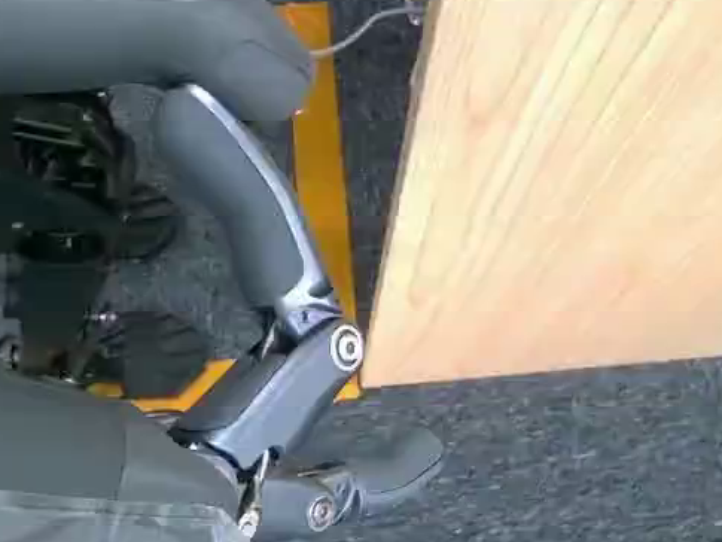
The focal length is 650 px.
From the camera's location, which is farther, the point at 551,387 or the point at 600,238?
the point at 551,387

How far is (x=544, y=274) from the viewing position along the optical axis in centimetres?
48.5

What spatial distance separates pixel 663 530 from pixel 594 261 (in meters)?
0.40

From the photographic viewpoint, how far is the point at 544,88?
0.28m

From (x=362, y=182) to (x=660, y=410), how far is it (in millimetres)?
452

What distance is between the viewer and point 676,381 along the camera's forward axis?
0.77m

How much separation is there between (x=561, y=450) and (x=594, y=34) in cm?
57.1

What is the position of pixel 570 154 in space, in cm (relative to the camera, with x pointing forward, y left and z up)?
(33.5, -10.6, 6.0)

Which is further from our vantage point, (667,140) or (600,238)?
(600,238)

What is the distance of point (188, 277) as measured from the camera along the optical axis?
79.7 centimetres

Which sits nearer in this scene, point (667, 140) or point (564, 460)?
point (667, 140)

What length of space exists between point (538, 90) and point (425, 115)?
49 mm

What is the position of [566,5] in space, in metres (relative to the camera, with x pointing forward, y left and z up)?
(0.239, -0.075, 0.097)

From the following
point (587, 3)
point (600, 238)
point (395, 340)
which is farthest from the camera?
point (395, 340)

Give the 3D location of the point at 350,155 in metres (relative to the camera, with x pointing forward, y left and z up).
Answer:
(0.879, 0.016, 0.157)

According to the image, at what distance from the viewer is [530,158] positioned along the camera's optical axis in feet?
1.09

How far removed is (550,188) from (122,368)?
546 mm

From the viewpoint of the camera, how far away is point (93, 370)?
2.343 feet

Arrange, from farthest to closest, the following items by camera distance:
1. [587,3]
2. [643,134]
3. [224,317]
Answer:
[224,317]
[643,134]
[587,3]

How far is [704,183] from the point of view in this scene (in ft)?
1.25

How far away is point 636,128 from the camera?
1.053ft

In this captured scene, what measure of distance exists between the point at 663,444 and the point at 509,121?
57.7cm

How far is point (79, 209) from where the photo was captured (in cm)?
33.3
